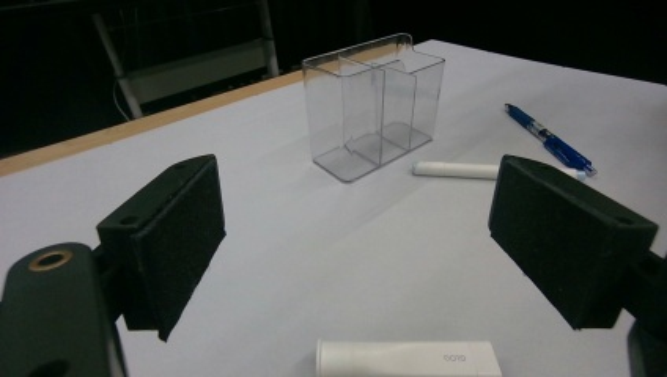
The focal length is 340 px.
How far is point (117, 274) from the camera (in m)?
0.07
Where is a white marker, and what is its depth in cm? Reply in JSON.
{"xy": [425, 168], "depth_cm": 31.7}
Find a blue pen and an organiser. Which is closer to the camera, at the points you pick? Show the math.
Blue pen: at (570, 157), depth ≈ 31.8 cm
Organiser: at (372, 82), depth ≈ 27.5 cm
Compare the depths: 27.5 < 31.8
Closer to the camera: organiser
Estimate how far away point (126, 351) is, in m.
0.20
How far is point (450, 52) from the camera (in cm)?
60.6
